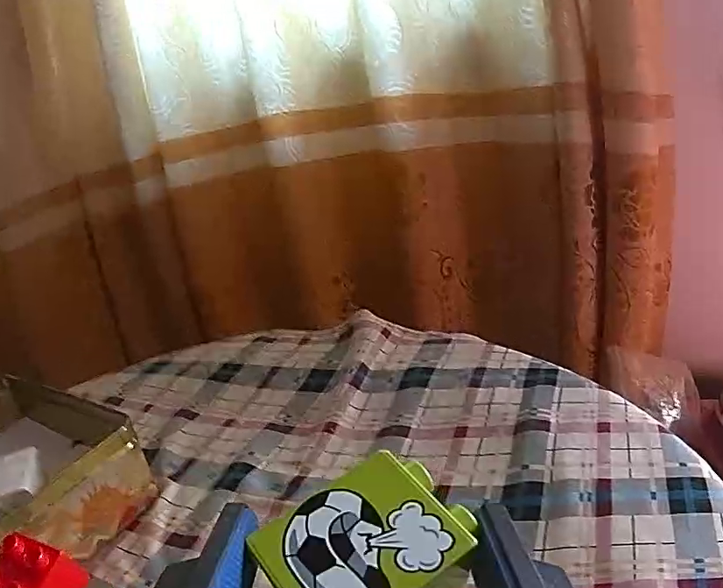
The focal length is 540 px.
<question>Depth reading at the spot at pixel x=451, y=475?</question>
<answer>About 261mm.</answer>
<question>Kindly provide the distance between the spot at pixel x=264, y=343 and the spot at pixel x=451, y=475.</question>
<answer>About 233mm.</answer>
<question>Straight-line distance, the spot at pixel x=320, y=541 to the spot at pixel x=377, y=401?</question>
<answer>About 239mm.</answer>
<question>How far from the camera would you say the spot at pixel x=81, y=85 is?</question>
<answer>About 696mm.</answer>
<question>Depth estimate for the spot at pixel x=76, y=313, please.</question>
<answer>About 764mm.</answer>
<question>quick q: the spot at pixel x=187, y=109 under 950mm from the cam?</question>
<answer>Yes.</answer>
